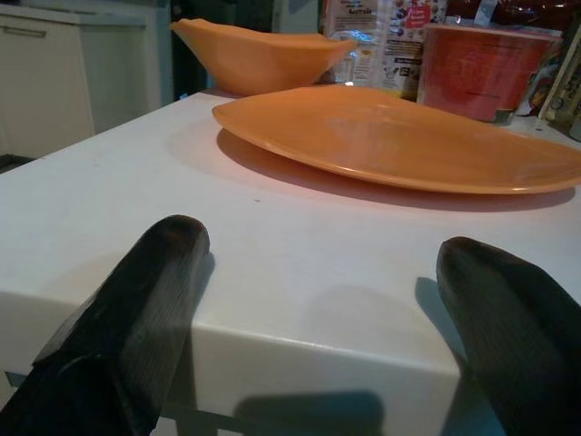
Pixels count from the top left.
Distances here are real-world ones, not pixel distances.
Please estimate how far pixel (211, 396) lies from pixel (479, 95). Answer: ~0.390 m
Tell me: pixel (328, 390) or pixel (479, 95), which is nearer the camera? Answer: It looks like pixel (328, 390) is nearer.
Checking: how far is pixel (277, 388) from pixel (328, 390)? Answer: They're about 0.013 m apart.
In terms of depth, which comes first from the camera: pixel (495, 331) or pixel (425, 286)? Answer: Looks like pixel (495, 331).
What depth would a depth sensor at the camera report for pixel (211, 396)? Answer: Roughly 0.100 m.
